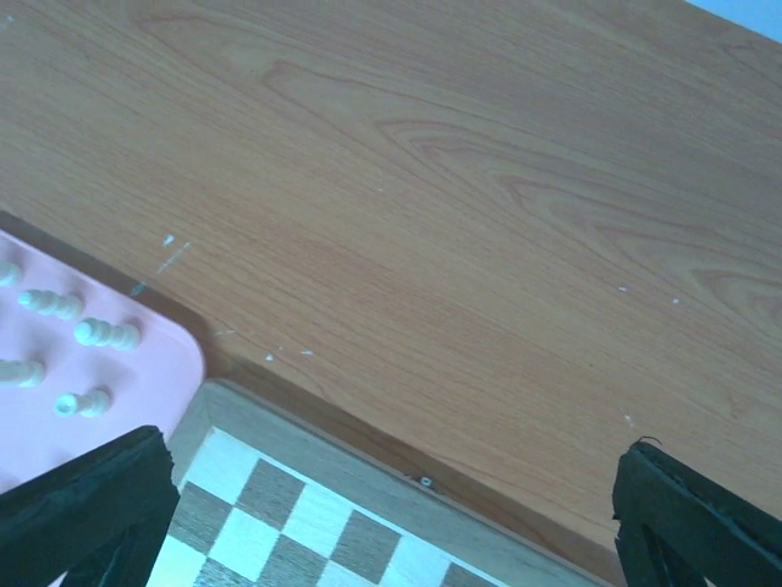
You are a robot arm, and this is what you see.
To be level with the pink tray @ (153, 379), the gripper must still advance seven inches.
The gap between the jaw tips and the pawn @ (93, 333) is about nine inches.
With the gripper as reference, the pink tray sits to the left.
